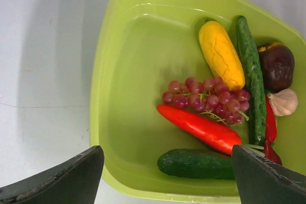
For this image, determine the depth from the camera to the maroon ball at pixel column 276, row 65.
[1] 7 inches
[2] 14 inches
2
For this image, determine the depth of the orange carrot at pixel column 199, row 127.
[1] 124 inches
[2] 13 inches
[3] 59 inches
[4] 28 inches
2
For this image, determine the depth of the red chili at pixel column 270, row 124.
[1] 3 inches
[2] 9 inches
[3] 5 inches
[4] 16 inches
4
